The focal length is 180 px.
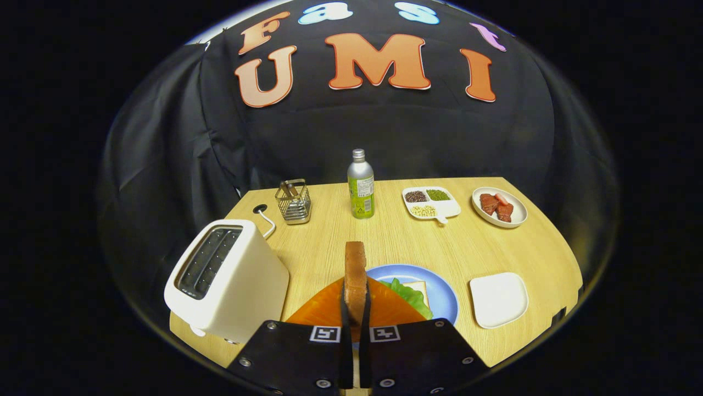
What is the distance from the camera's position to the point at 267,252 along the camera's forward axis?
0.24 metres

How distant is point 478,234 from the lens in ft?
1.27

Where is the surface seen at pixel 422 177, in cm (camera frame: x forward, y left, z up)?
(71.7, -28.0, 13.6)

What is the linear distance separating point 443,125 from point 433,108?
0.284 feet

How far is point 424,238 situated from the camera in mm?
404

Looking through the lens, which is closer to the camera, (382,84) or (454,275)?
(454,275)

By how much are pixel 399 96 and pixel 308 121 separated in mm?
359

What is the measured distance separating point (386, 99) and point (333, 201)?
0.46m

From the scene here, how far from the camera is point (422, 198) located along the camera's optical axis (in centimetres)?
53.0

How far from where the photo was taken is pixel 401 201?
1.808 ft

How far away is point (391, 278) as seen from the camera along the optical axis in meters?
0.30

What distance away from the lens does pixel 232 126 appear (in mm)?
652

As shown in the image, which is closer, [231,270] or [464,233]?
[231,270]

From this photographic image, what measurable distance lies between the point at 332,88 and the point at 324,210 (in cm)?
49.8

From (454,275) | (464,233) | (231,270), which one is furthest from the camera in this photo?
(464,233)

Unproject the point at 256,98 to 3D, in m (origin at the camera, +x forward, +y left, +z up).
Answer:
(0.544, 0.420, 0.518)

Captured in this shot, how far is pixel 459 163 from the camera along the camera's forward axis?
656 millimetres

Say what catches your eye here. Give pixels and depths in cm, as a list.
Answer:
- bread slice (355, 275): 11.5 cm
- blue plate (442, 297): 25.1 cm
